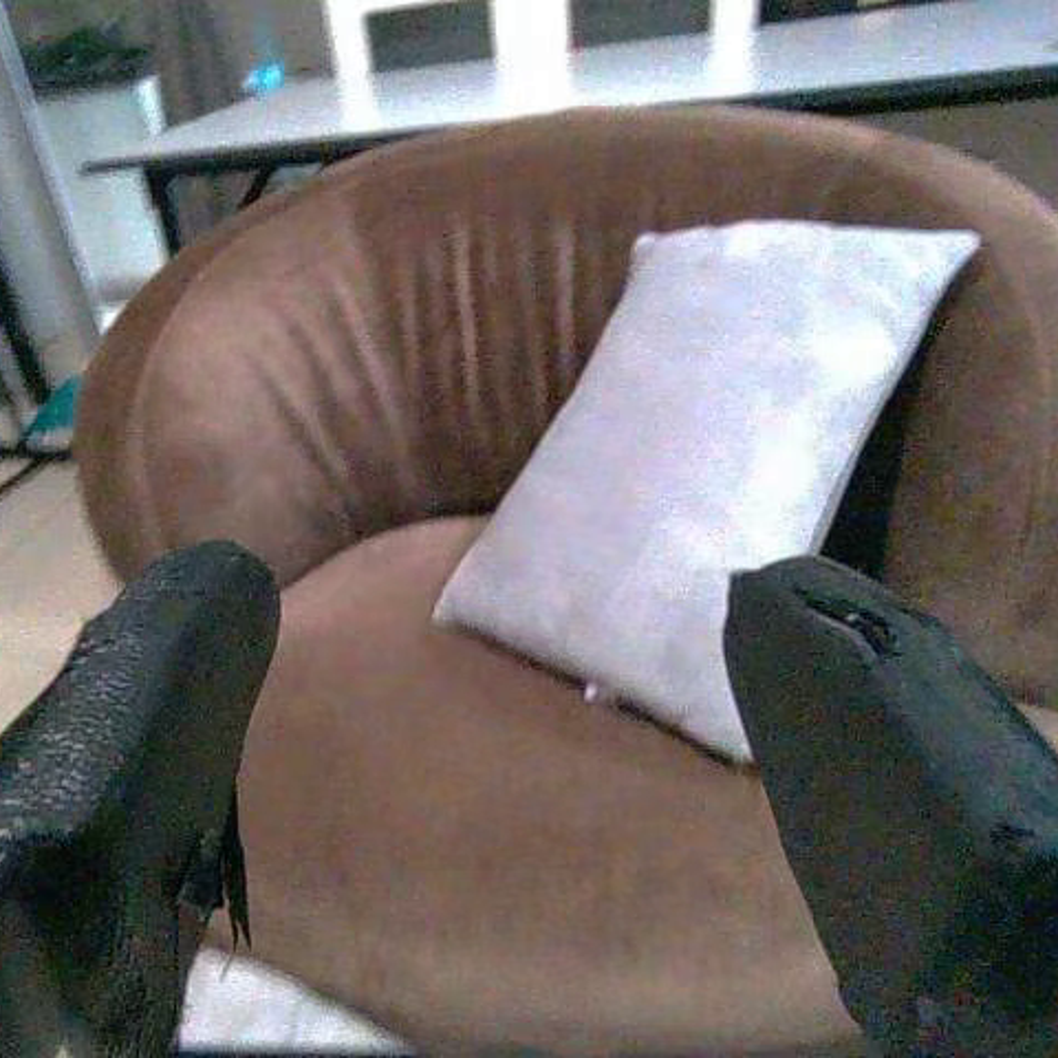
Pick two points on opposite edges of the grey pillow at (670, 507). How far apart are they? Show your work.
Physical span ≈ 38.5 cm
Opposite edges: (594, 681), (796, 224)
Apparent span = √((796 − 594)² + (681 − 224)²) = 500 px
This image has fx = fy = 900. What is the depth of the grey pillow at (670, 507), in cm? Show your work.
Distance from the camera = focal length × physical span ÷ apparent span = 900 × 38.5 ÷ 500 = 69.3 cm
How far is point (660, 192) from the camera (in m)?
0.84
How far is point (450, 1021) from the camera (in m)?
0.53
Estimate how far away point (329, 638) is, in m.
0.78
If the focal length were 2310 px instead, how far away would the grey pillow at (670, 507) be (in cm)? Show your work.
Distance from the camera = focal length × physical span ÷ apparent span = 2310 × 38.5 ÷ 500 = 177.9 cm
